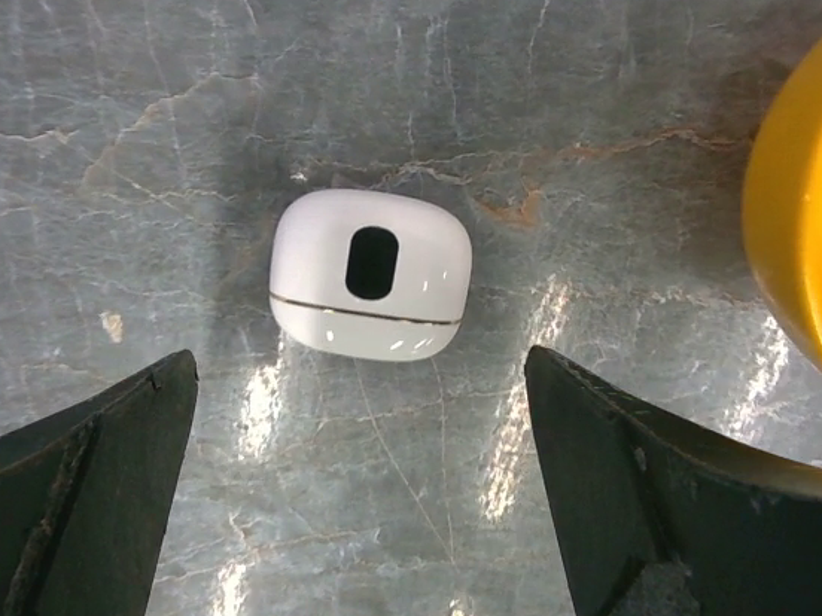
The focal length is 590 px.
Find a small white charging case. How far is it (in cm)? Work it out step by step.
Position in the image: (370, 271)
Opposite edges: (271, 263), (468, 287)
Size in the image = √((468 - 271)² + (287 - 263)²) = 198 px
Actual size ≈ 5.2 cm
Distance from the camera = focal length · actual size / size in the image = 590 · 5.2 / 198 = 15.5 cm
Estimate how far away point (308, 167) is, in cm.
16.6
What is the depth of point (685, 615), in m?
0.08
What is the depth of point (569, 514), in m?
0.12
